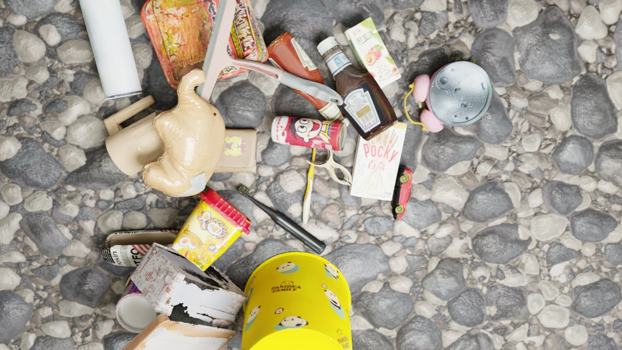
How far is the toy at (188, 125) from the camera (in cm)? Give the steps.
Edges: (202, 70), (172, 196)
Real size ≈ 22.5 cm
Size in the image = sqrt((202 - 172)^2 + (196 - 70)^2) = 130 px
Focal length ≈ 450 px
Depth = focal length * real size / size in the image = 450 * 22.5 / 130 = 77.9 cm
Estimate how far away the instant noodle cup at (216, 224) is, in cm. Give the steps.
Edges: (230, 203), (186, 258)
Real size ≈ 13.3 cm
Size in the image = sqrt((230 - 186)^2 + (258 - 203)^2) = 70 px
Depth = focal length * real size / size in the image = 450 * 13.3 / 70 = 85.5 cm
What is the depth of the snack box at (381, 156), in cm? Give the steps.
Edges: (399, 121), (383, 200)
Real size ≈ 15.7 cm
Size in the image = sqrt((399 - 383)^2 + (200 - 121)^2) = 81 px
Depth = focal length * real size / size in the image = 450 * 15.7 / 81 = 87.2 cm
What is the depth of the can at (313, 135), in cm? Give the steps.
Edges: (271, 128), (346, 137)
Real size ≈ 14.1 cm
Size in the image = sqrt((346 - 271)^2 + (137 - 128)^2) = 76 px
Depth = focal length * real size / size in the image = 450 * 14.1 / 76 = 83.5 cm
